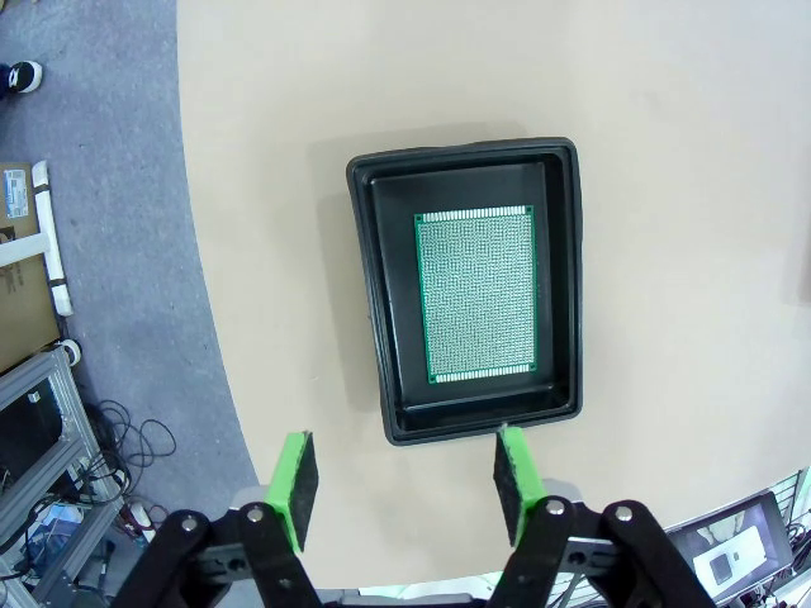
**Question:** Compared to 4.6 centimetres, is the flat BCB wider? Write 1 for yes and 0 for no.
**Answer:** 1

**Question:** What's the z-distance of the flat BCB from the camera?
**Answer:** 30.3 centimetres.

